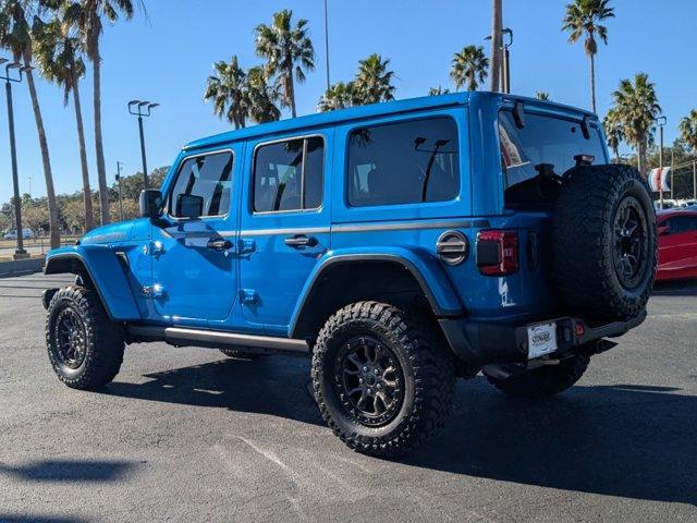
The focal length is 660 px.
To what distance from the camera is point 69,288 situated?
6152mm

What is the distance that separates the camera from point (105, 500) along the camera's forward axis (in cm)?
355

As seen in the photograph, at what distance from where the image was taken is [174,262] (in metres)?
5.31

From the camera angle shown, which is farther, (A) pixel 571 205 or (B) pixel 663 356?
(B) pixel 663 356

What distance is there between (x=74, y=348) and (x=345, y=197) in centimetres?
334

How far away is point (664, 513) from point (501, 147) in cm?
206

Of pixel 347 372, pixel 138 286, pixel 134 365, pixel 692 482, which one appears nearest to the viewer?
pixel 692 482

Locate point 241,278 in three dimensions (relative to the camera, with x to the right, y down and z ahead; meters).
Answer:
(-0.78, 0.12, 4.80)

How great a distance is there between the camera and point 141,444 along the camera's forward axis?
14.8ft

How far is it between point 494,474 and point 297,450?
49.8 inches

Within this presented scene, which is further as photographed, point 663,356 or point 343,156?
point 663,356

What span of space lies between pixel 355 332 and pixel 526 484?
4.25 feet

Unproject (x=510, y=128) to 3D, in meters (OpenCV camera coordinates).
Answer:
(0.96, -0.79, 3.95)

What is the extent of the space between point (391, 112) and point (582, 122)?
1542 millimetres

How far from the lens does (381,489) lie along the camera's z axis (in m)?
3.60

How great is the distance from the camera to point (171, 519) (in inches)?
130

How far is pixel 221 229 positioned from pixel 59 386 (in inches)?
101

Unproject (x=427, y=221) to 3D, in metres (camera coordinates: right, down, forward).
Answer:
(0.46, -0.23, 3.83)

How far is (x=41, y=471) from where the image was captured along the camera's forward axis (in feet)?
13.2

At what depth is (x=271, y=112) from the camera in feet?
122

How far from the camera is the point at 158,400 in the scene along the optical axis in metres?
5.67

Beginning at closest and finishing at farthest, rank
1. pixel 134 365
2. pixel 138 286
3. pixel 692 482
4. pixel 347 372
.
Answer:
pixel 692 482, pixel 347 372, pixel 138 286, pixel 134 365

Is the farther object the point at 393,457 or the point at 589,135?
the point at 589,135
